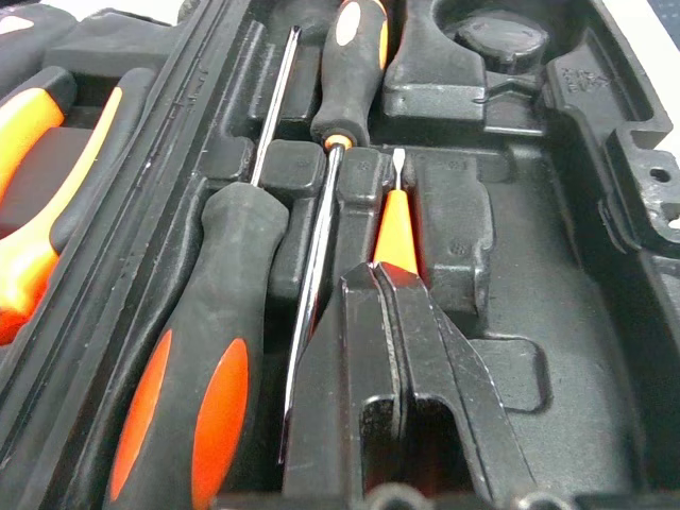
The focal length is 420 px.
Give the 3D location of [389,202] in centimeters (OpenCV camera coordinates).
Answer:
(1.3, -1.4, 11.6)

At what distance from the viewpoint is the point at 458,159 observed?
0.118 meters

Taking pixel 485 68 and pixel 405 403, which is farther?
pixel 485 68

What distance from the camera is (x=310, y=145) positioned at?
0.122 metres

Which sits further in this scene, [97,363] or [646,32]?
[646,32]

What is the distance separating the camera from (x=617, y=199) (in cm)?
11.4

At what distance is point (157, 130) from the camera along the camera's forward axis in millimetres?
117

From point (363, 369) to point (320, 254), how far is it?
0.041 meters

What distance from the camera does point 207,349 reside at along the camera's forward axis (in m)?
0.084

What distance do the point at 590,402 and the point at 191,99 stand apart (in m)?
0.135

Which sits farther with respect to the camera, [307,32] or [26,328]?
[307,32]

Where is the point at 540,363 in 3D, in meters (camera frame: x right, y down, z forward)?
(0.049, 0.027, 0.104)

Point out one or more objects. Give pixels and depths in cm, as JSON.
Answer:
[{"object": "tester pen", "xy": [396, 228], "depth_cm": 10.9}]

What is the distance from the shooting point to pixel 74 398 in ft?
0.261

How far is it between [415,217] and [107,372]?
8.0cm

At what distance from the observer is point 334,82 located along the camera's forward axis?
139 millimetres

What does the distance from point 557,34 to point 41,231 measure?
18.8 cm

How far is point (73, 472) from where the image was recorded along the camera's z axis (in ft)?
0.251
